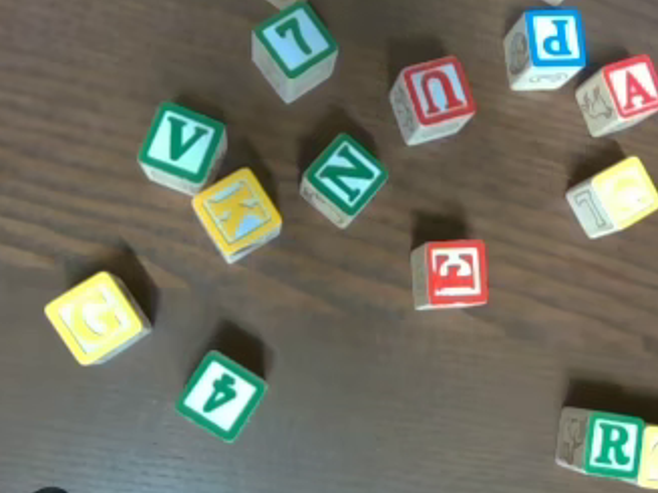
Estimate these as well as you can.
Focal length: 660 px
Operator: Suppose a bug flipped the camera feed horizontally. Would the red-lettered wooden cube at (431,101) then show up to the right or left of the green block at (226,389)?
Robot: left
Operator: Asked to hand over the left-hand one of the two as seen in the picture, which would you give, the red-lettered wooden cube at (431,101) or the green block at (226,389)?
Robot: the green block
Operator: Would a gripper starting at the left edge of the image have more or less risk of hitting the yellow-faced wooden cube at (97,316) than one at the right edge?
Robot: more
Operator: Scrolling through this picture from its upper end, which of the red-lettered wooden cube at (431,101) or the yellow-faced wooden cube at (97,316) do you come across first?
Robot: the red-lettered wooden cube
